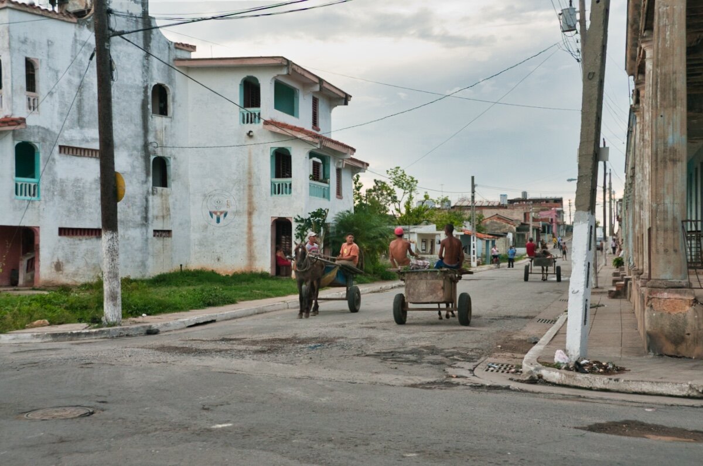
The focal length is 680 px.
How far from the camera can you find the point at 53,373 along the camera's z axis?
27.3 ft

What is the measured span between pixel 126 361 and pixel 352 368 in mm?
3119

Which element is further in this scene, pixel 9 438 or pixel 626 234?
pixel 626 234

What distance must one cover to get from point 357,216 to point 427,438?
25.0m

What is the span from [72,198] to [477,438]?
2263cm

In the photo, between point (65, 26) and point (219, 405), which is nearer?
point (219, 405)

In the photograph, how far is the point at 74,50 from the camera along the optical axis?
25.0 meters

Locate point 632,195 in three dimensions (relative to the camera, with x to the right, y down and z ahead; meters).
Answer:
(9.96, -1.34, 24.12)

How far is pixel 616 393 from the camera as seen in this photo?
7.55m

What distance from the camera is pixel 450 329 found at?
12.8m

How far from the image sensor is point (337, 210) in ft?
110

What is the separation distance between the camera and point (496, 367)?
8.98 meters

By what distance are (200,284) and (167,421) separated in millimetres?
20416

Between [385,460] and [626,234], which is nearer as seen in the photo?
[385,460]

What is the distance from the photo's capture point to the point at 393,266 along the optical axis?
14.4 m

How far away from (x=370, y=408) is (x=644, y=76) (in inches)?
463

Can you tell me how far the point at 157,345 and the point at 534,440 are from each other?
7.49m

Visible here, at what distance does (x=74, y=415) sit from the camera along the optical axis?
20.1 ft

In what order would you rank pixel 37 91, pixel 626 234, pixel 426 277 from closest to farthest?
1. pixel 426 277
2. pixel 37 91
3. pixel 626 234

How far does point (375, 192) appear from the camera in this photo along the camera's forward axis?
65.1 metres

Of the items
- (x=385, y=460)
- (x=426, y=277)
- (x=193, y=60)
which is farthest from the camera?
(x=193, y=60)

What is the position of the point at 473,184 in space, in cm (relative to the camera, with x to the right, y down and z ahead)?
(1000, -396, 5575)

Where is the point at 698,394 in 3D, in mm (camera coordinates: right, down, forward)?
(3651, 1707, 7172)
